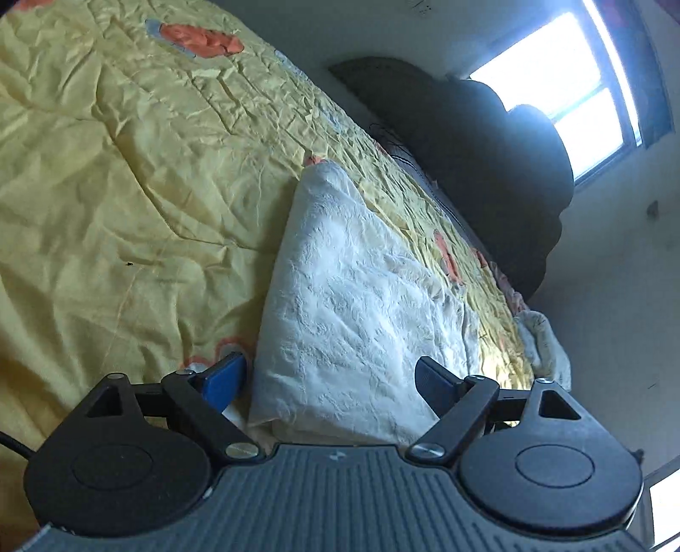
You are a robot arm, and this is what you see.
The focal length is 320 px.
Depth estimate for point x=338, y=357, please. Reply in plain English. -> 16.9cm from the camera.
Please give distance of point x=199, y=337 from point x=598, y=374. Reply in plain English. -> 240.6cm or so.
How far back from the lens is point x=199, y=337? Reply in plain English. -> Roughly 13.7cm from the viewpoint.
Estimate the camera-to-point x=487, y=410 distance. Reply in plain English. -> 8.1cm, roughly.
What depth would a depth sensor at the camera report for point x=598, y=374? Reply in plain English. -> Maybe 155.6cm.
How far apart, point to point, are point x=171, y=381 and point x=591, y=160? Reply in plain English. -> It's about 230.0cm.
